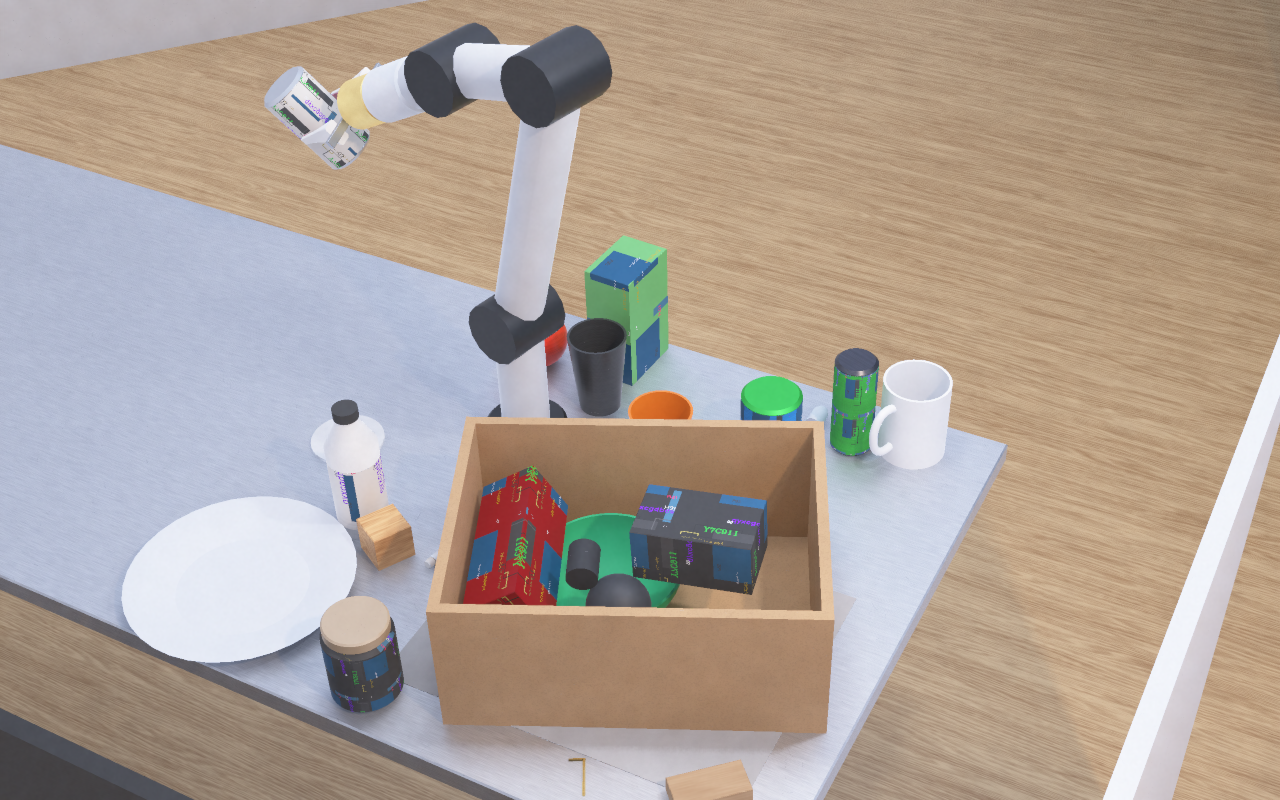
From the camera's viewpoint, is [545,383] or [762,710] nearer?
[762,710]

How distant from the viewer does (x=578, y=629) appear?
1628mm

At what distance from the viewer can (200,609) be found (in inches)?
73.37

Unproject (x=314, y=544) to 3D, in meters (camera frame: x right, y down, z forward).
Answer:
(-0.381, 0.169, 1.932)

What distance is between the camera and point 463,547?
177.4 cm

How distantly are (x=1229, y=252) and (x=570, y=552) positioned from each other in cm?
247.2

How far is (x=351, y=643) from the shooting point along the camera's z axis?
1.680 metres

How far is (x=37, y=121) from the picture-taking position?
14.150 feet

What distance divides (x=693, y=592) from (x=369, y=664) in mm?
382

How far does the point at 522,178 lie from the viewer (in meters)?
1.766

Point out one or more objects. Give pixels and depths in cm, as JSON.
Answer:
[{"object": "block", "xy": [386, 537], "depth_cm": 188.6}, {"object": "box", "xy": [699, 539], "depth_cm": 168.4}]

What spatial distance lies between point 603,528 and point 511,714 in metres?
0.269

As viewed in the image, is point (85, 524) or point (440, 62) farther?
point (85, 524)

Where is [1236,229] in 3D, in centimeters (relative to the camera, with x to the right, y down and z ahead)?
(136.5, -39.0, 377.8)

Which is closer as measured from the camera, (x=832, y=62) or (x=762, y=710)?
(x=762, y=710)

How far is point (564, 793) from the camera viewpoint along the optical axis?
1658mm

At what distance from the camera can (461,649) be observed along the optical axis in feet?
5.431

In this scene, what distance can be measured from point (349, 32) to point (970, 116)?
1752 millimetres
